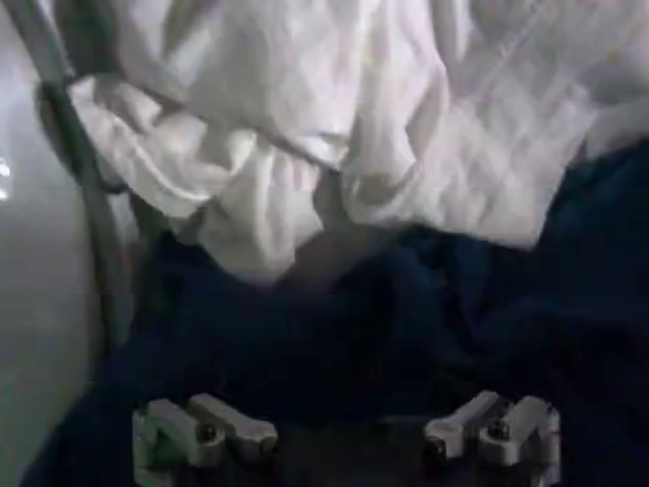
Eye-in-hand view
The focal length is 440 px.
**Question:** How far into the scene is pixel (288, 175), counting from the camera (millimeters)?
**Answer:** 244

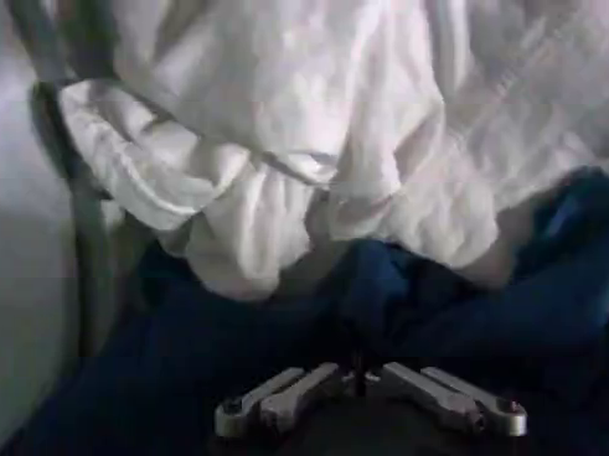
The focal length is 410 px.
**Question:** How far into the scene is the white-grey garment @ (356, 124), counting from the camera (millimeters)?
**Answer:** 186

